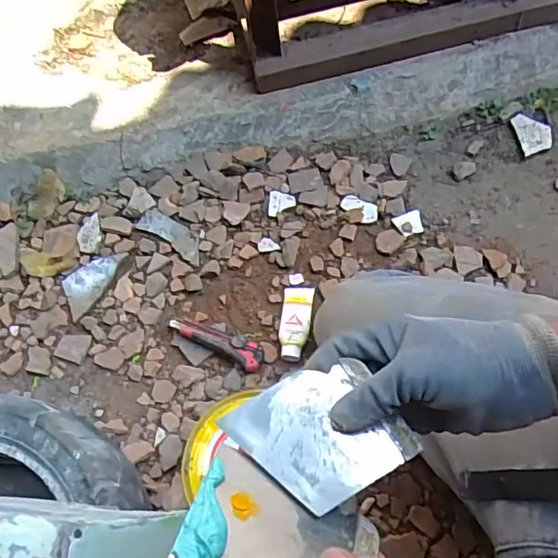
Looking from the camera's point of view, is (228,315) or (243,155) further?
(243,155)

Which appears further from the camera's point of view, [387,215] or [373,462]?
[387,215]

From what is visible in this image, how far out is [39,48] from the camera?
38.64 inches

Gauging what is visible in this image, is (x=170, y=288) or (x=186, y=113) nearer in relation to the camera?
(x=170, y=288)

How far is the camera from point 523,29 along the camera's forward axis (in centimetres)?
89.4

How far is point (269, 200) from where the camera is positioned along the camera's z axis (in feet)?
2.793

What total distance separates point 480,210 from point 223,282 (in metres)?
0.417

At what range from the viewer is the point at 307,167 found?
0.877 meters

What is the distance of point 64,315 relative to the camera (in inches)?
31.30

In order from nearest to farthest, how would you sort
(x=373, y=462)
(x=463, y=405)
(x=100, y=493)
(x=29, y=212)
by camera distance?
(x=463, y=405) < (x=373, y=462) < (x=100, y=493) < (x=29, y=212)

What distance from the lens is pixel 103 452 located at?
604mm

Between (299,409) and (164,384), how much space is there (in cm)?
41.4

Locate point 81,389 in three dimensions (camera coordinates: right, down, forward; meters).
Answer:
(-0.283, 0.159, 0.747)

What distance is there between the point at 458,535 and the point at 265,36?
2.604 feet

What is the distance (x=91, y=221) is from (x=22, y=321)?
0.190 metres

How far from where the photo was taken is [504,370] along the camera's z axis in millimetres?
310

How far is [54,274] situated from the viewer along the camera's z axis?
0.825 meters

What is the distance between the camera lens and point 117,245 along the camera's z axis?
84.5 cm

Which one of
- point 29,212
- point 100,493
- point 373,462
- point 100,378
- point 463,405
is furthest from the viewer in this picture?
point 29,212

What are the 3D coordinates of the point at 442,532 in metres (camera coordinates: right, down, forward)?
(0.195, 0.302, 0.622)

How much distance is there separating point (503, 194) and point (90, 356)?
68.0 cm

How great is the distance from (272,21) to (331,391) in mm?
707

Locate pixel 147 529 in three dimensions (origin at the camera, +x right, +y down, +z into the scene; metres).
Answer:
(-0.117, 0.222, 0.463)
